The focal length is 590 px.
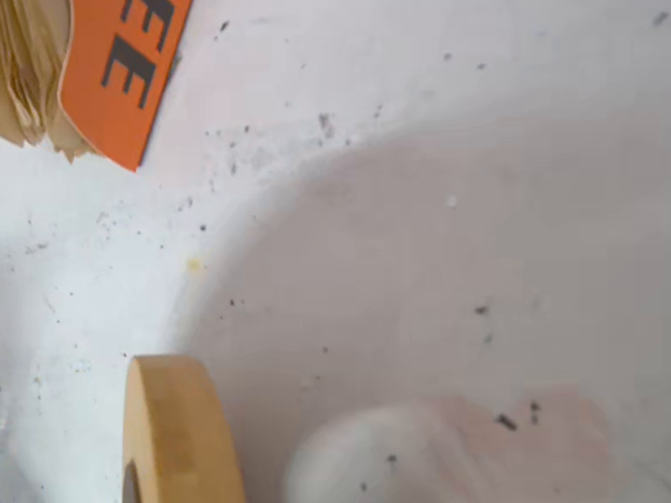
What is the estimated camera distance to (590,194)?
0.413ft

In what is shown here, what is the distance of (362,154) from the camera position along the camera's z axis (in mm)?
142

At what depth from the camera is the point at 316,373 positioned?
140 mm

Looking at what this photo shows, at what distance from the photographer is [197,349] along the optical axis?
0.498ft

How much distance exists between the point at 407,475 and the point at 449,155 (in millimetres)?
65

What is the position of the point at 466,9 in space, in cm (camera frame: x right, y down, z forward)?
(2.5, -4.5, 13.8)

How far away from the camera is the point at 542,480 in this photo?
122 mm

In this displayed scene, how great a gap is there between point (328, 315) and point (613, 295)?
0.055 metres

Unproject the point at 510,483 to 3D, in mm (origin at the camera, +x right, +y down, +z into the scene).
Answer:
(34, 44, 124)

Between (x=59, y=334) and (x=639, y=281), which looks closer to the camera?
(x=639, y=281)

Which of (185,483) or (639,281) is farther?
(639,281)

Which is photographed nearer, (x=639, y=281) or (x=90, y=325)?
(x=639, y=281)

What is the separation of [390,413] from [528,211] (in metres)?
0.048

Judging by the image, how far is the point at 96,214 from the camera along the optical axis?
169 millimetres

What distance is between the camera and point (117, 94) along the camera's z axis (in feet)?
0.460

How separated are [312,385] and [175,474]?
67mm

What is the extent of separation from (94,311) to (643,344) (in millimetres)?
135

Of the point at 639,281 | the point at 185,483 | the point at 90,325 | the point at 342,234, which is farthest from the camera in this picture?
the point at 90,325

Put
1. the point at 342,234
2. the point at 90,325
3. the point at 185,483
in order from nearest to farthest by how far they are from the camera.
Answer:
the point at 185,483 → the point at 342,234 → the point at 90,325

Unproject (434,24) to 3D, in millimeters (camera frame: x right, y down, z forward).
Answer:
(19, -44, 139)

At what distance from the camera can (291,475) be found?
139mm

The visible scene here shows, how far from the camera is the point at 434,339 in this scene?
132 mm

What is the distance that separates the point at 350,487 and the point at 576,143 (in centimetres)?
8.0
